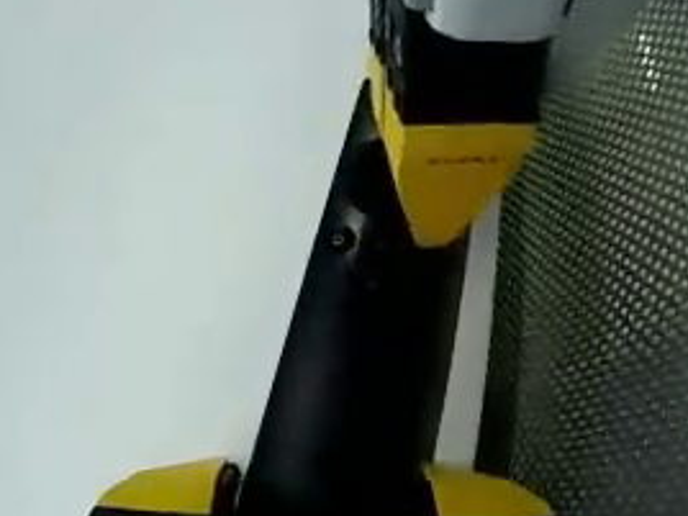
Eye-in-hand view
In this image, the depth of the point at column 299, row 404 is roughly 0.124 metres.
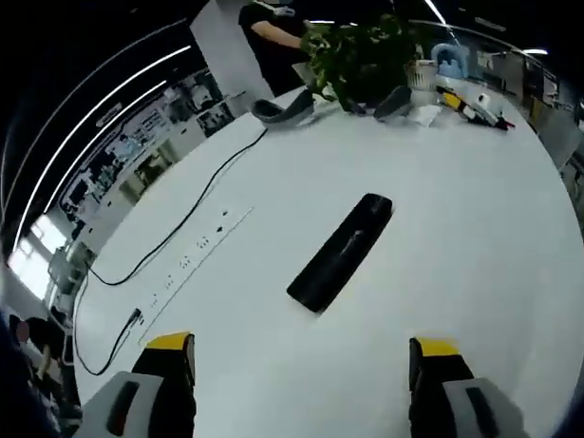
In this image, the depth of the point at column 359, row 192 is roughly 0.253 metres.
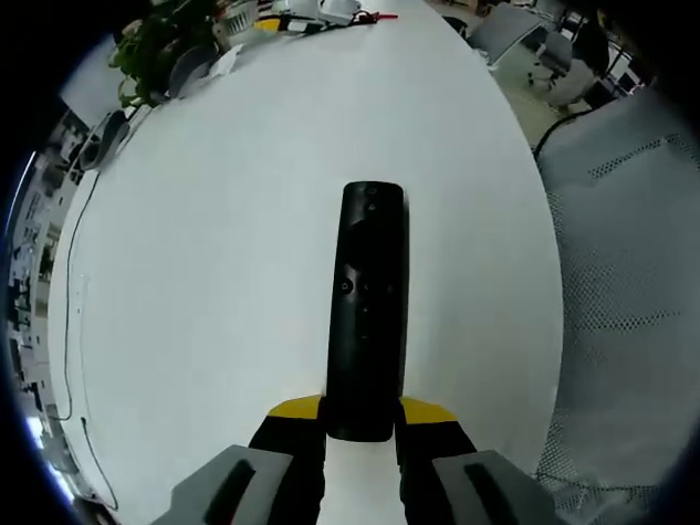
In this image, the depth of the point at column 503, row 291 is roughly 0.122 metres.
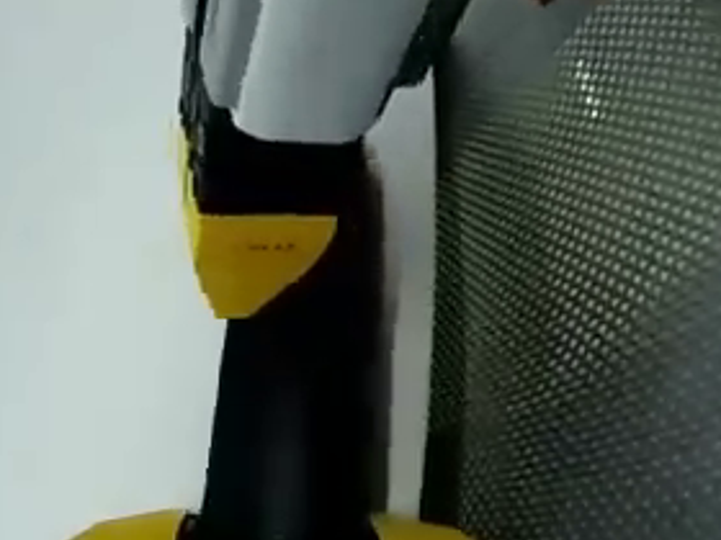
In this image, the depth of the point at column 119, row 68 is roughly 0.198 metres.
